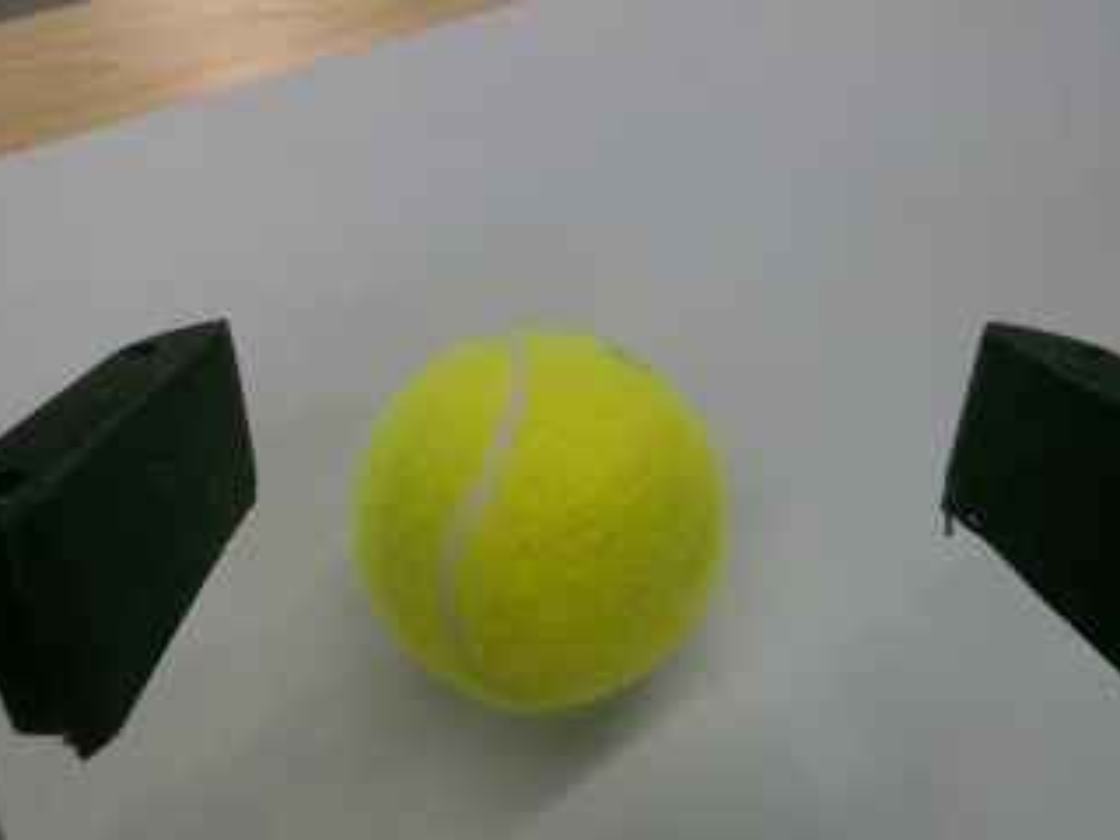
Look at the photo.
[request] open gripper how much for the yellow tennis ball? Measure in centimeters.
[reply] 6.0
